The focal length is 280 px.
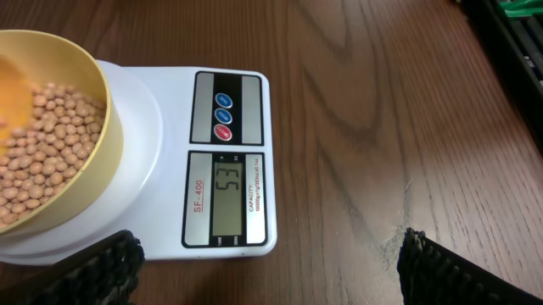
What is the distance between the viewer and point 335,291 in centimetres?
18.8

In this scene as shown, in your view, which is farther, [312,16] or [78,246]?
[312,16]

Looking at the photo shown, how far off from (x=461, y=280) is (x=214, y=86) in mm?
206

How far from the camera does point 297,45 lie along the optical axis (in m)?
0.28

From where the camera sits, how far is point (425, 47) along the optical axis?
0.960 feet

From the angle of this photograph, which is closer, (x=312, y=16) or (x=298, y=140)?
(x=298, y=140)

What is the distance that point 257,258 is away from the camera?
0.636 ft

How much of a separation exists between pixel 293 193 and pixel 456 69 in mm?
221

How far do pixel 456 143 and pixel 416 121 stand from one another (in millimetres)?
39

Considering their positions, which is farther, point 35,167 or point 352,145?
point 352,145

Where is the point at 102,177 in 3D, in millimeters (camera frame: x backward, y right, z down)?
(-151, -94, 14)

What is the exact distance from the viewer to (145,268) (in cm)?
18.7

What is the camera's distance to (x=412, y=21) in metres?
0.31

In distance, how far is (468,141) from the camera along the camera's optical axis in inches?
9.68

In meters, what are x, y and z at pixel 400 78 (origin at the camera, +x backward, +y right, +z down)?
(-0.272, 0.127, -0.074)

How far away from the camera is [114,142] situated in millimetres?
150

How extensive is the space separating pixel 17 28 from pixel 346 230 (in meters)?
0.36
